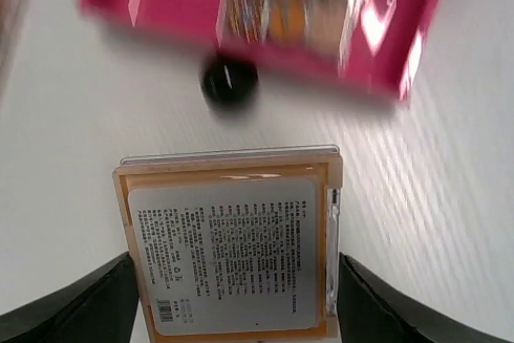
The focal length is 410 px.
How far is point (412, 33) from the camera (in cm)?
20.1
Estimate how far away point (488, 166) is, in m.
0.217
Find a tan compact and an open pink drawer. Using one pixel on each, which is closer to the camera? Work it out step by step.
Tan compact: pixel (229, 249), depth ~ 14.0 cm
Open pink drawer: pixel (265, 14), depth ~ 21.1 cm
Depths: 14.0 < 21.1
Closer: tan compact
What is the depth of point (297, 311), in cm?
15.1
